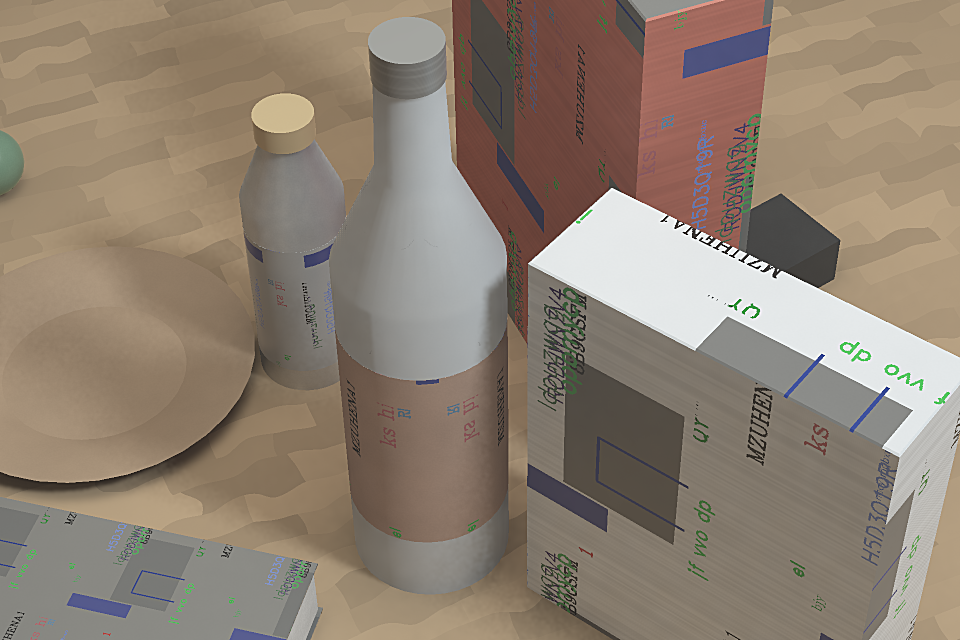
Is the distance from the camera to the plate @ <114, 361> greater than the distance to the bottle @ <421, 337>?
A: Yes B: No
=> A
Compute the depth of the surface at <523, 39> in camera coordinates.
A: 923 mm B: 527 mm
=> A
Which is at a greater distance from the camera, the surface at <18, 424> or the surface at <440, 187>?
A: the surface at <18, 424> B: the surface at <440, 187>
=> A
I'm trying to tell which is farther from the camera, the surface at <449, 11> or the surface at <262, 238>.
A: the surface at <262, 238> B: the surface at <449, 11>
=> B
